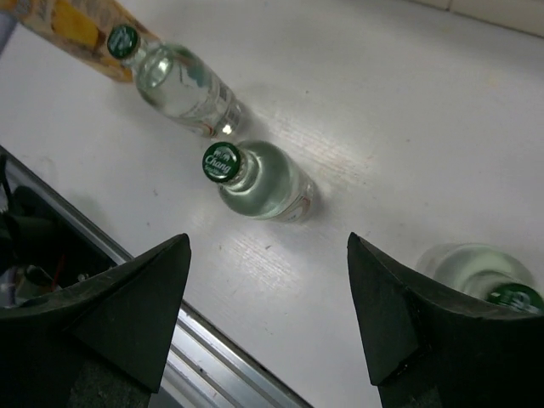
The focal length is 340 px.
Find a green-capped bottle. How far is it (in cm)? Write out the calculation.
Position in the image: (263, 186)
Edge pixels: (254, 217), (262, 141)
Size in pixels = sqrt((262 - 254)^2 + (217 - 141)^2) = 76 px
Real size ≈ 5.8 cm
Depth = focal length * real size / size in pixels = 340 * 5.8 / 76 = 25.9 cm
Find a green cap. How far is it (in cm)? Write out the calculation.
Position in the image: (222, 159)
Edge pixels: (221, 142), (221, 182)
Size in pixels = 182 - 142 = 40 px
Real size ≈ 2.6 cm
Depth = focal length * real size / size in pixels = 340 * 2.6 / 40 = 22.1 cm
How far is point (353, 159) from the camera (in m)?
0.355
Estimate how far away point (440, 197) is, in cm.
32.6
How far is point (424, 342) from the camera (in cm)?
6.8
